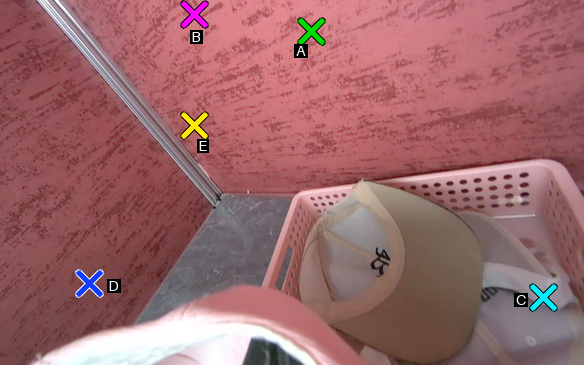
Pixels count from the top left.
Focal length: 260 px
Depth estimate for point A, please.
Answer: 352 millimetres
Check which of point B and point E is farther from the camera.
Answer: point E
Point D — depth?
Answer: 565 millimetres
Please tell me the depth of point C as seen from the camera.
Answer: 263 millimetres
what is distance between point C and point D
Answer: 758 millimetres
